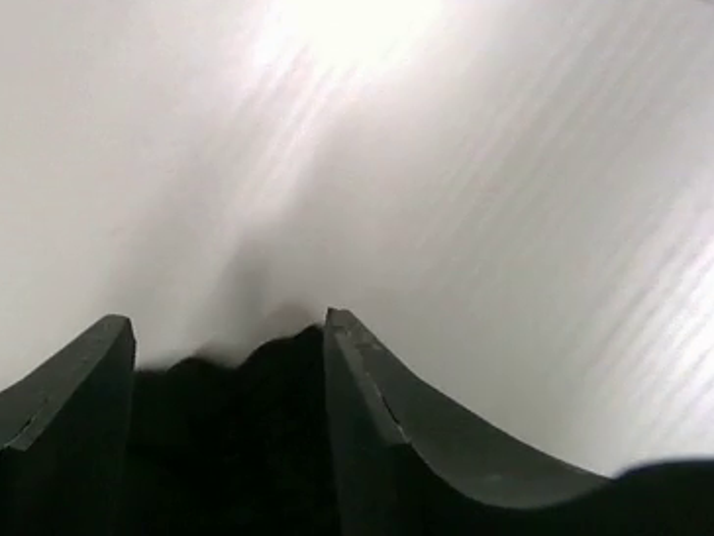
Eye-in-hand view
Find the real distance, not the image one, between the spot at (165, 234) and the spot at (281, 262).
Somewhere around 3.1 cm.

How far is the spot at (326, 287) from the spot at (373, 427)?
roughly 10.3 cm

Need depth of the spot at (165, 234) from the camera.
Close to 19.9 cm.

